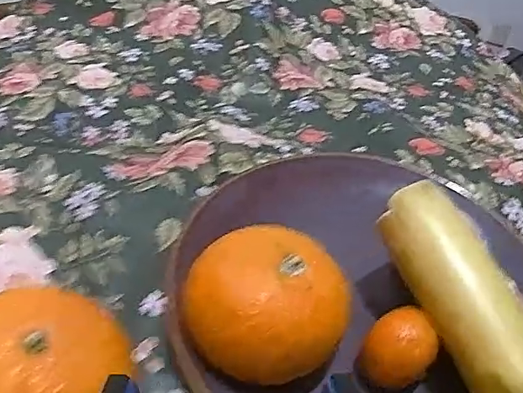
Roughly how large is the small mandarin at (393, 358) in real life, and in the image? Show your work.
Real span: about 3.5 cm
Endpoints: (375, 388), (423, 312)
Span in pixels = sqrt((423 - 375)^2 + (388 - 312)^2) = 90 px
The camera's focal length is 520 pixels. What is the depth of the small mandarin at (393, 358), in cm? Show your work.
Depth = focal length * real span / span in pixels = 520 * 3.5 / 90 = 20.2 cm
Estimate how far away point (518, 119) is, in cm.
43.0
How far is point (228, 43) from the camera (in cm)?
47.2
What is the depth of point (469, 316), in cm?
17.9
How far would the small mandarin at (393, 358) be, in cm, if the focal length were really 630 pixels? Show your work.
Depth = focal length * real span / span in pixels = 630 * 3.5 / 90 = 24.5 cm
